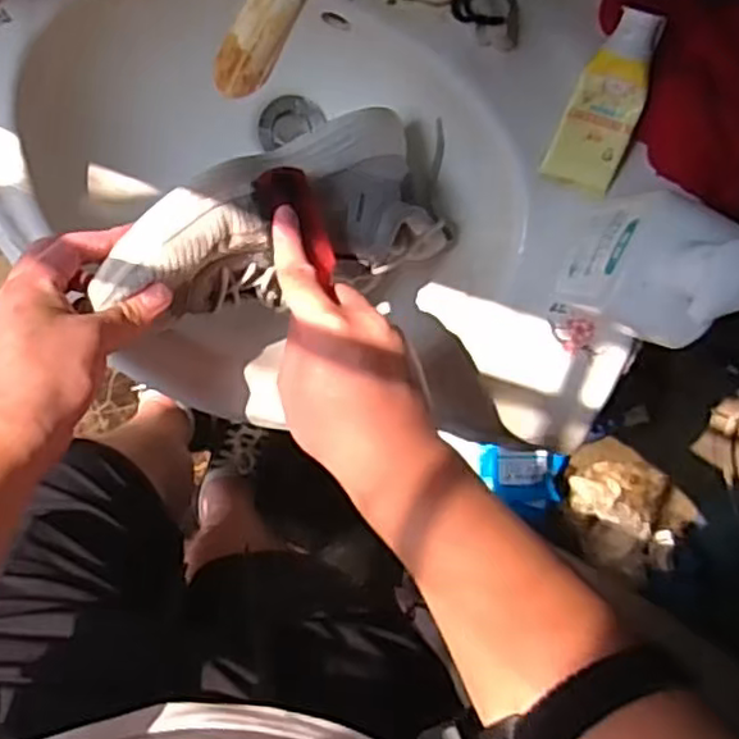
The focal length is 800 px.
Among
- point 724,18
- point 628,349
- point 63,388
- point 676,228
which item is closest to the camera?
point 63,388

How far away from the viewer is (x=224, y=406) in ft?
1.863

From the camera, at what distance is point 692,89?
21.16 inches

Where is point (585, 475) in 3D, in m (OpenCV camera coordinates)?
(0.332, 0.159, 1.335)

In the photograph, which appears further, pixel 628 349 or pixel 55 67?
pixel 628 349

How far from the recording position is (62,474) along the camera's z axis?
67.8 cm

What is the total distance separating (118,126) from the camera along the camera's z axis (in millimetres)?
594

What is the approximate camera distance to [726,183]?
554 millimetres

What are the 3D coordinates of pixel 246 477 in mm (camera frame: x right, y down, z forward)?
(-189, 159, 1220)

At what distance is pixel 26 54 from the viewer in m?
0.515

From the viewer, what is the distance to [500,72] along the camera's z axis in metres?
0.558

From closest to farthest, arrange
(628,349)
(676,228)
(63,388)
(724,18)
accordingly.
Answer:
(63,388), (676,228), (724,18), (628,349)

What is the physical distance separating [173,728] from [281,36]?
0.355m

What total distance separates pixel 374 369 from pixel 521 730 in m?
0.186

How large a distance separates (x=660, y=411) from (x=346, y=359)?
1.019 metres

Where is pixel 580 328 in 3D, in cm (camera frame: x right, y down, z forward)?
(14.7, -3.2, 59.1)

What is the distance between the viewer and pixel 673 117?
0.552m

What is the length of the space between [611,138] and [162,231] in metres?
0.312

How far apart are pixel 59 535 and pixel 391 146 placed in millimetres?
388

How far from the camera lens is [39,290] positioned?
0.432m

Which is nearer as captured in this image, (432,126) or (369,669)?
(369,669)

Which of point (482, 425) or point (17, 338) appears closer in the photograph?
point (17, 338)

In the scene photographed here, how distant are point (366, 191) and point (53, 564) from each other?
34.6cm
